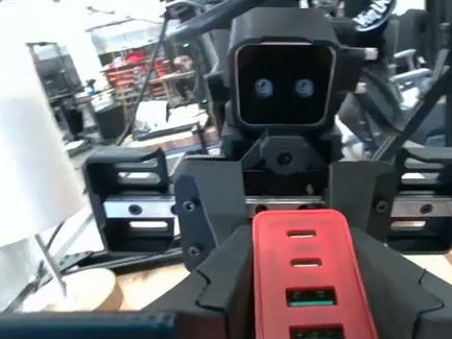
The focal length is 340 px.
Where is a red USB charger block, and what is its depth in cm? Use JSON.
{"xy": [313, 319], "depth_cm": 7.8}
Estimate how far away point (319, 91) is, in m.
0.158
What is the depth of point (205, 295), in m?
0.065
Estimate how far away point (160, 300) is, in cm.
6.4
